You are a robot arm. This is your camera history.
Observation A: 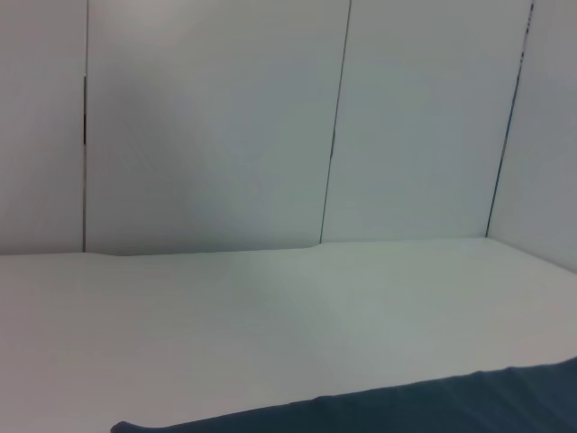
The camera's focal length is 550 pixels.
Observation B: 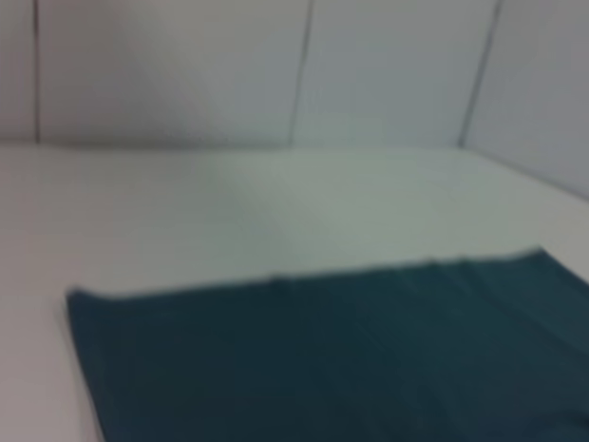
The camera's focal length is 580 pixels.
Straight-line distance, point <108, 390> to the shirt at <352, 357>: 6.9 in.
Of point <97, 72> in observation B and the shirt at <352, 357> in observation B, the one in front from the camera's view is the shirt at <352, 357> in observation B.
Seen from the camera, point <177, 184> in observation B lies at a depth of 27.7 in.
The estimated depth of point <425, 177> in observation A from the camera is 40.5 in.
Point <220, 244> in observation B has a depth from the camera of 22.6 in.
